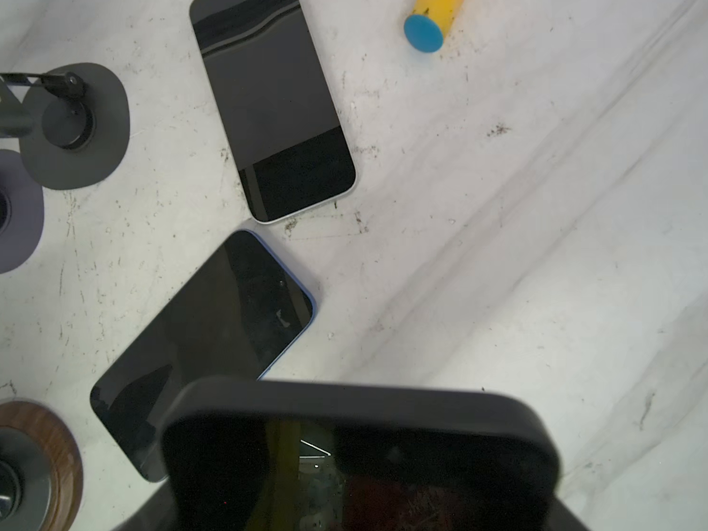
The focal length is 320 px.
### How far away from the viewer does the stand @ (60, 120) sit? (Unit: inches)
8.3 in, roughly.

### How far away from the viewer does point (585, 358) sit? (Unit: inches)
7.3 in, roughly.

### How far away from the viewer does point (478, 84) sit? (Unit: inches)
7.8 in, roughly.

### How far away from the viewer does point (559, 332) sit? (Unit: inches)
7.3 in, roughly.

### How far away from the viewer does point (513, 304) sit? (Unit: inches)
7.4 in, roughly.

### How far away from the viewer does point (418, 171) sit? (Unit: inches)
7.8 in, roughly.

